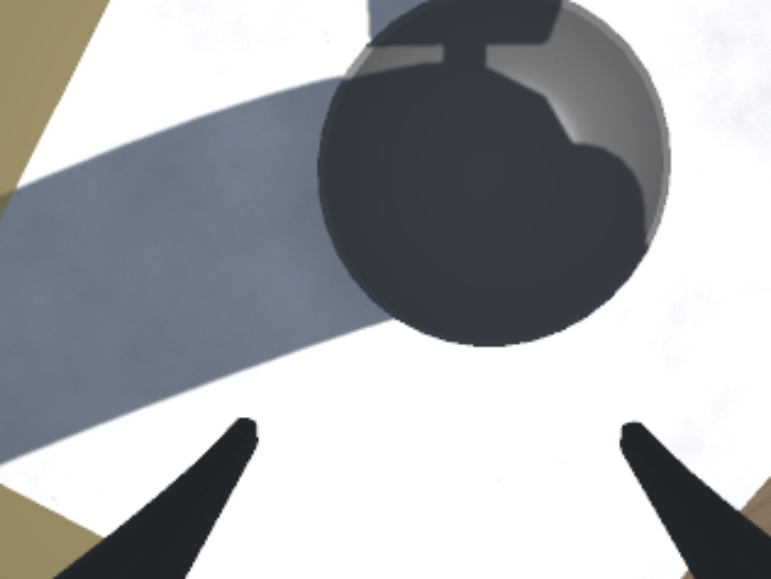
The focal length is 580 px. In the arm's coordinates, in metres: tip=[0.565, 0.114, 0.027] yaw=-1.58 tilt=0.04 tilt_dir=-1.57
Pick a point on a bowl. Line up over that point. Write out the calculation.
Bowl: at (494, 167)
Going straight down, the gripper lands at: (427, 329)
Offset right in the image ≈ 0.029 m
Offset up in the image ≈ 0.066 m
Image right, in the arm's axes = (cos(yaw), sin(yaw)) = (cos(-1.58), sin(-1.58)) = (-0.009, -1.000)
Image up, in the arm's axes = (-sin(yaw), cos(yaw)) = (1.000, -0.009)
Move = offset right × image right + offset up × image up = 0.029 × (-0.009, -1.000) + 0.066 × (1.000, -0.009) = (0.066, -0.030) m
Goal = tip + move = (0.565, 0.114) + (0.066, -0.030) = (0.631, 0.084) m
Distance to move = √(0.066² + (-0.030)²) = 0.072 m
Already lined up (within 0.02 m)? 0.072 ≥ 0.02, so no
